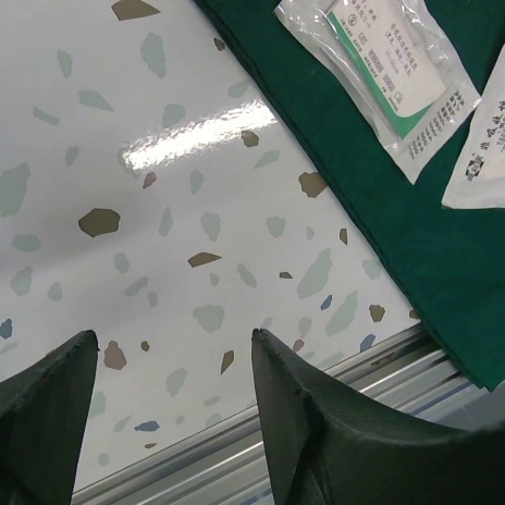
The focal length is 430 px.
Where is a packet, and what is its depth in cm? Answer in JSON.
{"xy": [385, 49], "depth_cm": 20.2}
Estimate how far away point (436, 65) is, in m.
0.216
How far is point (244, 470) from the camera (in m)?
0.323
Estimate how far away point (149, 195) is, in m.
0.202
